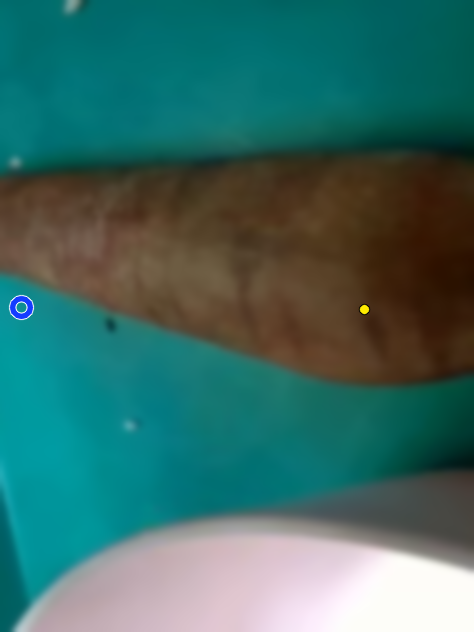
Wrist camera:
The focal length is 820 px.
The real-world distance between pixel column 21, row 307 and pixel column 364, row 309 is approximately 9 centimeters.
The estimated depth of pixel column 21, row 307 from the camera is 15 centimeters.
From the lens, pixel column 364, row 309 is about 8 centimeters away.
